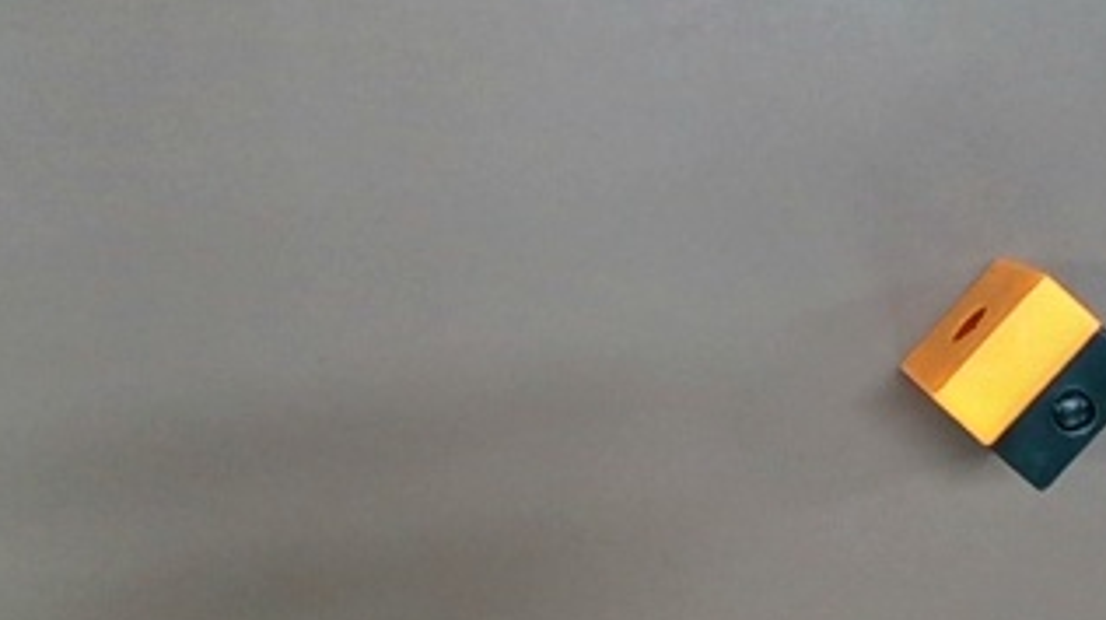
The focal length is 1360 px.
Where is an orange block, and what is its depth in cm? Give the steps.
Position in the image: (1013, 327)
Endpoints: (943, 409), (1055, 284)
Size in pixels = √((1055 − 943)² + (409 − 284)²) = 168 px
Actual size ≈ 7.0 cm
Distance from the camera = focal length × actual size / size in pixels = 1360 × 7.0 / 168 = 56.7 cm
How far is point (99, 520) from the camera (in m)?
0.657
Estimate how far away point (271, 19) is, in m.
0.629
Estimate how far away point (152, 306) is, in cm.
64.5
